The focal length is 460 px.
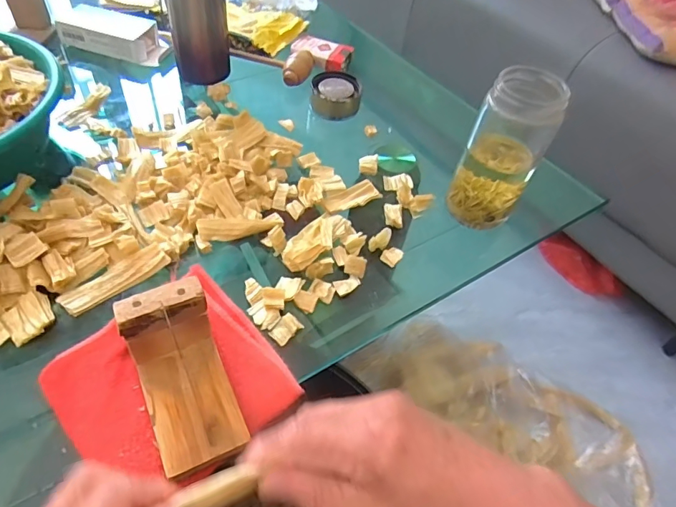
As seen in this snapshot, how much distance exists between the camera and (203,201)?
0.464 metres

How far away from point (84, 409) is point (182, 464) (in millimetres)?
91

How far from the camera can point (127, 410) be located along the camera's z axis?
0.333 m

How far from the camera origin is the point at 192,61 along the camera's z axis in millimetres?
606

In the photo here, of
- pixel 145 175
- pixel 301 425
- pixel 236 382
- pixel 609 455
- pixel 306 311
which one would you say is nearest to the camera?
pixel 301 425

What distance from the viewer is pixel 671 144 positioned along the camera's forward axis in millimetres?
729

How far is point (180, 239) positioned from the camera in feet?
1.408

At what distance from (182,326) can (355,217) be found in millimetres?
234

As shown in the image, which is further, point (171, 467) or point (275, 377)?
point (275, 377)

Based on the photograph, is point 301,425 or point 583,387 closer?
point 301,425

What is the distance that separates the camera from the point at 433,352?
0.757 metres

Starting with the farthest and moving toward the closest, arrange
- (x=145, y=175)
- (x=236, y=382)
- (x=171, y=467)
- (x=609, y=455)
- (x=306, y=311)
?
1. (x=609, y=455)
2. (x=145, y=175)
3. (x=306, y=311)
4. (x=236, y=382)
5. (x=171, y=467)

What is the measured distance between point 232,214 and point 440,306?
614mm

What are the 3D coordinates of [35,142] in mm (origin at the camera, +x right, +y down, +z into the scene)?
(-313, -114, 450)

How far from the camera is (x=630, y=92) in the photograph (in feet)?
2.458

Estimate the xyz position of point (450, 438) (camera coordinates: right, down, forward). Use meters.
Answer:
(0.060, 0.100, 0.251)

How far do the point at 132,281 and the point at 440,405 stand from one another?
0.551m

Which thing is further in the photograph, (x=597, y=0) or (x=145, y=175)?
(x=597, y=0)

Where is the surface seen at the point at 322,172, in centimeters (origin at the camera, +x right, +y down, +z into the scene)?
(-1.9, -9.3, 52.4)

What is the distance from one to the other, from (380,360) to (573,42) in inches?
25.78

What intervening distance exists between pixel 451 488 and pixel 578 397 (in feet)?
2.409

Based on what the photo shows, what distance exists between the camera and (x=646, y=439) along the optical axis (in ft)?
2.752

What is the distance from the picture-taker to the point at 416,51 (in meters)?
1.059
